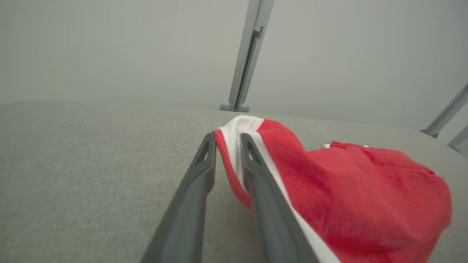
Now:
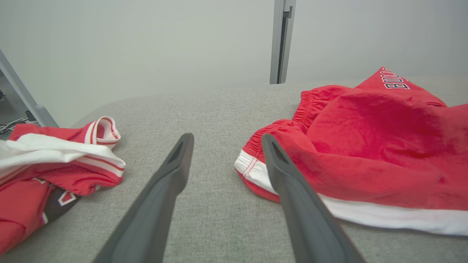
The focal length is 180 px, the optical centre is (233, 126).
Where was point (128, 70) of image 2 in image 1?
[48, 56]
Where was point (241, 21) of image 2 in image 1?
[205, 29]
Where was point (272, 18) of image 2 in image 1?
[240, 35]
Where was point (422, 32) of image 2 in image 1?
[372, 80]
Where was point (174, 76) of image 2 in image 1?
[113, 74]
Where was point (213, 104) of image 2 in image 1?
[147, 140]
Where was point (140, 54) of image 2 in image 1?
[67, 39]
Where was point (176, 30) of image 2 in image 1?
[122, 20]
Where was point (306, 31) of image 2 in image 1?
[272, 57]
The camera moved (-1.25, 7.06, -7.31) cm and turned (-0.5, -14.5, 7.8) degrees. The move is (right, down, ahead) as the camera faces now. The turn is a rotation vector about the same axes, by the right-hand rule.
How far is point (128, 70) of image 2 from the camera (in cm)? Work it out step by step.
In image 1: (48, 56)
Lens distortion: too large to triangulate
Depth ≈ 65.3 cm
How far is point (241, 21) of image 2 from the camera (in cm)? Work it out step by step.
In image 1: (205, 29)
Lens distortion: small
With the camera's turn undone = (205, 29) rotated by (0.5, 14.5, -7.8) degrees = (238, 30)
Disparity in y = 30 - 21 = 9 px, too small to triangulate
Depth ≈ 58.0 cm
